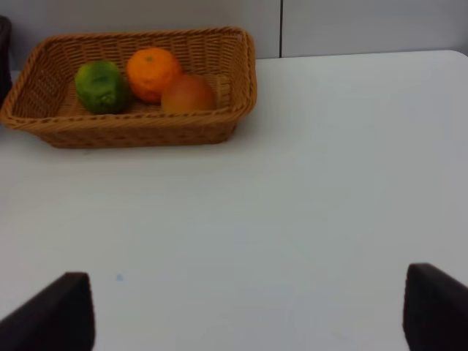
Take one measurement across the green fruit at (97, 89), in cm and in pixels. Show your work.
Actual size: about 6.3 cm
Edges: (78, 96), (126, 79)
Apparent size = sqrt((126 - 78)^2 + (96 - 79)^2) = 51 px
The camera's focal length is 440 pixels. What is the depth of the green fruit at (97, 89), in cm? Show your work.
Distance = focal length * actual size / apparent size = 440 * 6.3 / 51 = 54.4 cm
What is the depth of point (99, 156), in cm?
54.4
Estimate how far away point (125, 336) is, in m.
0.385
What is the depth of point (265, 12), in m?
0.611
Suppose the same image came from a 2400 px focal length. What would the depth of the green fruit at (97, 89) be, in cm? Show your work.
Distance = focal length * actual size / apparent size = 2400 * 6.3 / 51 = 296.5 cm
